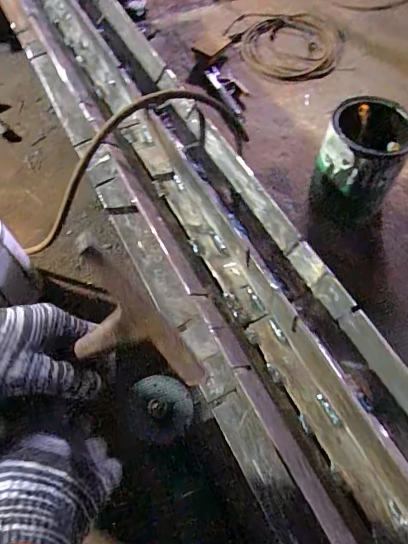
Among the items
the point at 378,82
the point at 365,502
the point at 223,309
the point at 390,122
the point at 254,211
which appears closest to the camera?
the point at 365,502

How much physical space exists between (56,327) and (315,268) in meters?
0.31

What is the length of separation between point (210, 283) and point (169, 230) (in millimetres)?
92

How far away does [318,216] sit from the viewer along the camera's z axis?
893mm

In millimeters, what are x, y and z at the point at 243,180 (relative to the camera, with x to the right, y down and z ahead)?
(54, -126, 593)

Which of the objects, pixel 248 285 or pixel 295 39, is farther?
pixel 295 39

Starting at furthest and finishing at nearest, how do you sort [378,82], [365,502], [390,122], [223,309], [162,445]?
[378,82], [390,122], [162,445], [223,309], [365,502]

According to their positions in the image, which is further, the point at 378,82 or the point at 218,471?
the point at 378,82

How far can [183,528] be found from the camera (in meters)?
0.60

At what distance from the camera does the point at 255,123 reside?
3.598 ft

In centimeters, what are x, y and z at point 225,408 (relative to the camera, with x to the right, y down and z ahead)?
(2.5, 16.2, 50.9)

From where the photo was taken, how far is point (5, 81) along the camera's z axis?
122.1 cm

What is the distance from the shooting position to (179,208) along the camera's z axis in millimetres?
610

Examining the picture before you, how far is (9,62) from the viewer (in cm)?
122.1

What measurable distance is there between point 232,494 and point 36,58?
873 millimetres

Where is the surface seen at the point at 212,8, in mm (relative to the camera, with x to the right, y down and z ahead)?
(26, -858, 1397)

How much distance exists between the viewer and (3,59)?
3.983ft

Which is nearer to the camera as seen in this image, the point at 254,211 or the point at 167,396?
the point at 254,211

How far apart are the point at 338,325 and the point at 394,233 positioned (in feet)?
1.75

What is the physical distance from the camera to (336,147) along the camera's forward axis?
2.730 feet

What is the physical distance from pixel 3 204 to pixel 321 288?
2.499ft

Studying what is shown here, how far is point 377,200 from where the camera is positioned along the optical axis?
2.779ft

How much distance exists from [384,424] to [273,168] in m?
0.72
